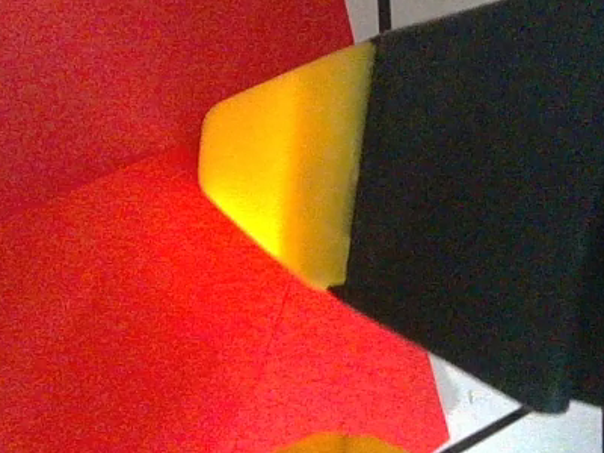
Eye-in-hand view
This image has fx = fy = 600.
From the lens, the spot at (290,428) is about 131 mm away.
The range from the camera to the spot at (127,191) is 107 mm.
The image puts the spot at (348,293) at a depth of 82 mm.
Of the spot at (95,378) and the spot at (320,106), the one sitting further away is the spot at (95,378).
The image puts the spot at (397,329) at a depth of 81 mm.
